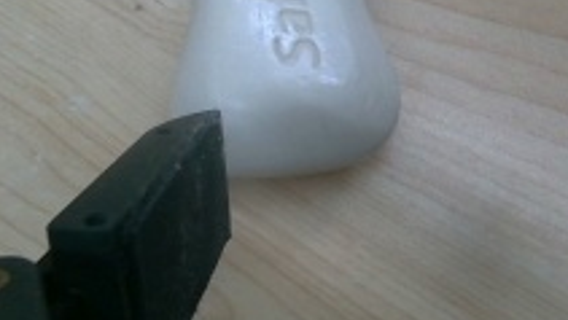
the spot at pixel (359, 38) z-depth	125 mm
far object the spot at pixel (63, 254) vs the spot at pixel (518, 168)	the spot at pixel (518, 168)
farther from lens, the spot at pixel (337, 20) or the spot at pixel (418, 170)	the spot at pixel (418, 170)
